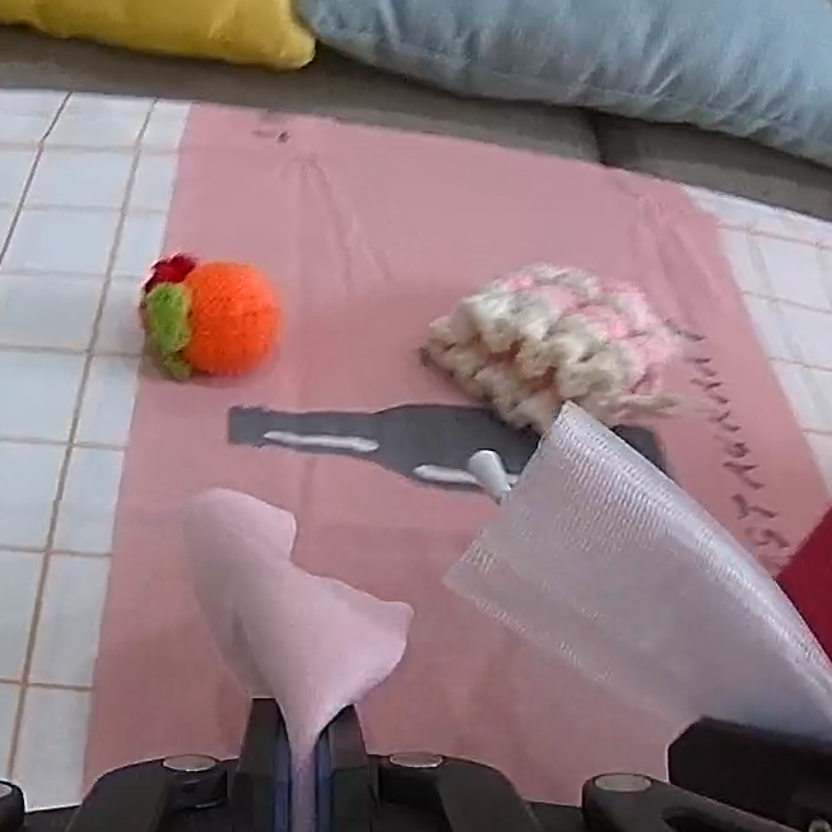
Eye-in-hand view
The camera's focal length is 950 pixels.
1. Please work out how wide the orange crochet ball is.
0.035 m
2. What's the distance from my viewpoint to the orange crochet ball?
0.334 m
